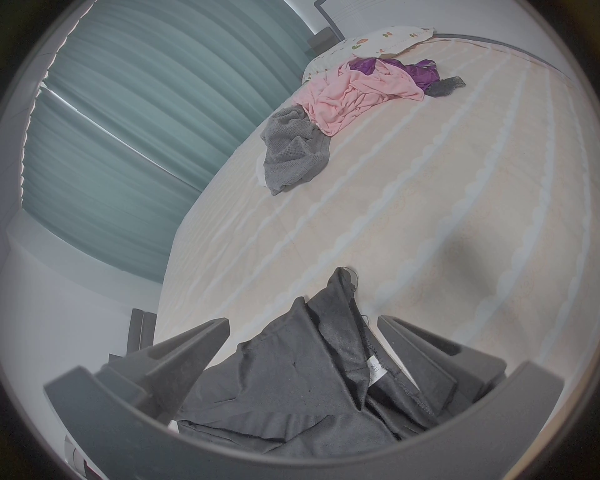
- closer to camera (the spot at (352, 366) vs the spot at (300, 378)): The spot at (352, 366)
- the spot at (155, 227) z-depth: 140 centimetres
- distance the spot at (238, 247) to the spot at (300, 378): 27 centimetres
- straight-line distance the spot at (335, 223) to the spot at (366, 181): 7 centimetres
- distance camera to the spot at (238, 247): 34 centimetres
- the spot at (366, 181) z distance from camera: 20 centimetres
